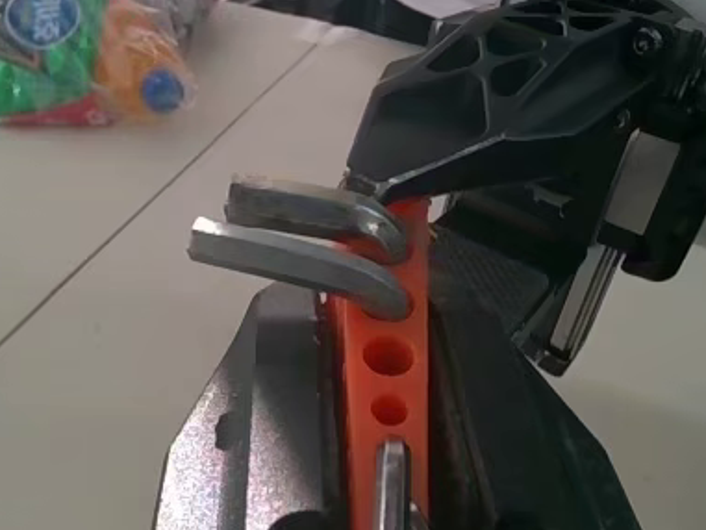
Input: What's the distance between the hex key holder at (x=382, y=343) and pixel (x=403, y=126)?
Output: about 3 cm
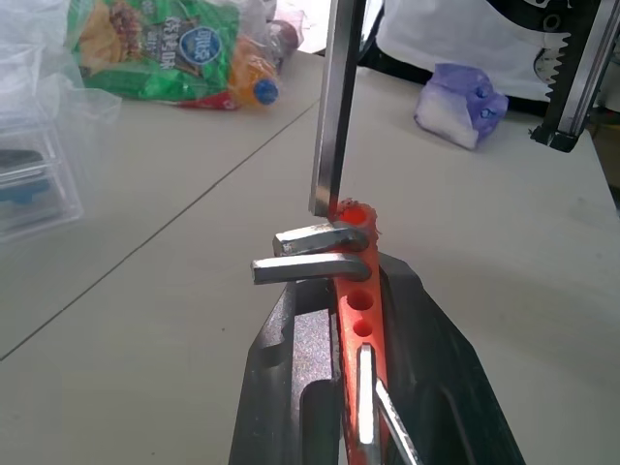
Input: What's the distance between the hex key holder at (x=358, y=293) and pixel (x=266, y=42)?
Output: about 54 cm
